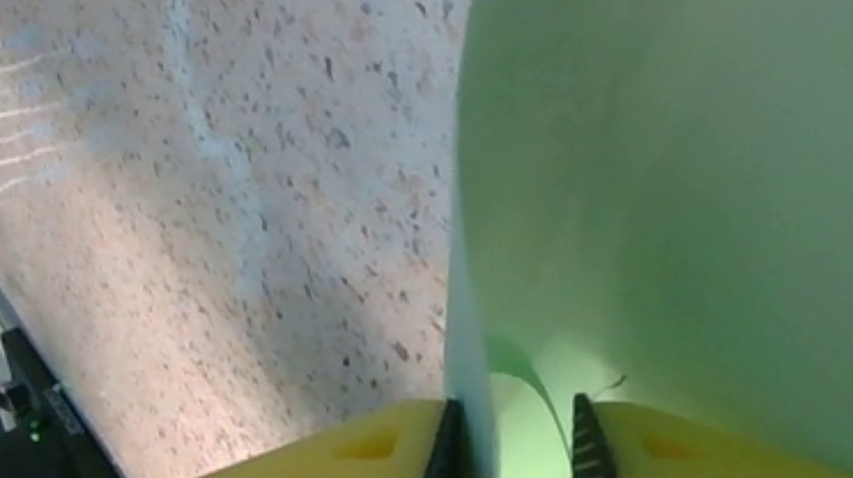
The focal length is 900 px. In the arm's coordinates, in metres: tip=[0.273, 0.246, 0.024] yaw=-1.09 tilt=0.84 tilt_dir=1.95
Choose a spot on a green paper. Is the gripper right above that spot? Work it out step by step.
Green paper: at (847, 145)
Going straight down, the gripper lands at: (518, 444)
Gap right in the image ≈ 0.024 m
Gap up in the image ≈ 0.037 m
Image right, in the arm's axes = (cos(yaw), sin(yaw)) = (cos(-1.09), sin(-1.09)) = (0.462, -0.887)
Image up, in the arm's axes = (-sin(yaw), cos(yaw)) = (0.887, 0.462)
Move = gap right · image right + gap up · image up = 0.024 · (0.462, -0.887) + 0.037 · (0.887, 0.462) = (0.044, -0.004) m
Goal = tip + move = (0.273, 0.246) + (0.044, -0.004) = (0.317, 0.242) m
Distance to move = √(0.044² + (-0.004)²) = 0.044 m
Lined up (within 0.02 m)? 0.044 ≥ 0.02, so no
